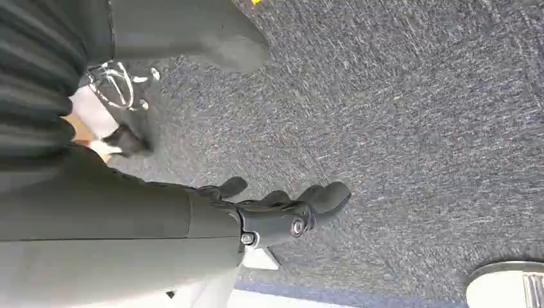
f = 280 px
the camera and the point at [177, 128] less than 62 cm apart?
no
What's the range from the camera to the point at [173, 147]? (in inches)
52.7 in
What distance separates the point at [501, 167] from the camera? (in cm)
61.9 cm
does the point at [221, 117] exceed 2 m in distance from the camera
no
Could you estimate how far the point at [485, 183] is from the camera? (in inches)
25.8 in
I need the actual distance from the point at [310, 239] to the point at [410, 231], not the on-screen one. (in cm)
41.4 cm
